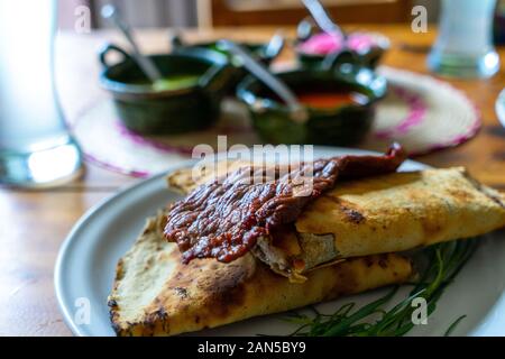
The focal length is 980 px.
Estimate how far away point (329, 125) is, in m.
0.731
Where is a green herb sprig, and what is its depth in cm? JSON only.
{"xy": [403, 310], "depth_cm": 53.0}
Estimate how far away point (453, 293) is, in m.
0.549
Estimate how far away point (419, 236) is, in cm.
54.6
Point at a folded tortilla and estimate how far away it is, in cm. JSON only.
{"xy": [223, 287], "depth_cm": 52.9}
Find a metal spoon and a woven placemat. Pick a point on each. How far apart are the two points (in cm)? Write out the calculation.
Metal spoon: at (268, 80), depth ≈ 79.2 cm
Woven placemat: at (395, 120), depth ≈ 81.2 cm
Gap in the image plane ≈ 11.0 cm
Depth gap = 81.2 − 79.2 = 2.0 cm
Straight-line distance = √(gap in the image plane² + depth gap²) = √(11.0² + 2.0²) = 11.2 cm
